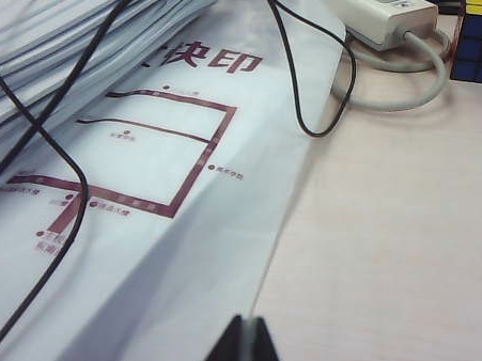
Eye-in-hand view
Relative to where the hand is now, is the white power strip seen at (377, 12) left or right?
right

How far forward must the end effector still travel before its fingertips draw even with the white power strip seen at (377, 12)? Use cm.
about 33.7 cm

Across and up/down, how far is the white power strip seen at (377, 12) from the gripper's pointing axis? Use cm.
7.4 cm right, then 3.0 cm down

